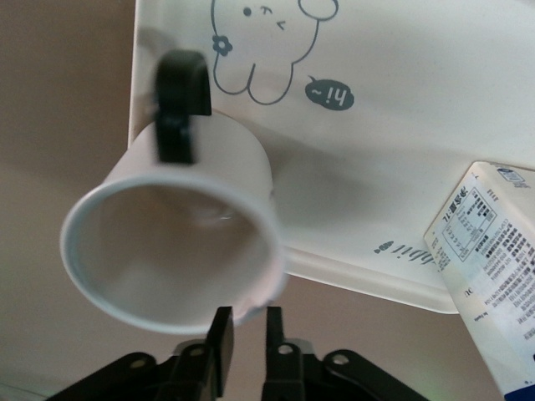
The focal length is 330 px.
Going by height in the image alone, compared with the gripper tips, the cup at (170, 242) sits higher.
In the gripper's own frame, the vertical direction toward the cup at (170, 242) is up.
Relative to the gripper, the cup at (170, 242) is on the left.
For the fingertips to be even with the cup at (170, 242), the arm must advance 3.8 cm.
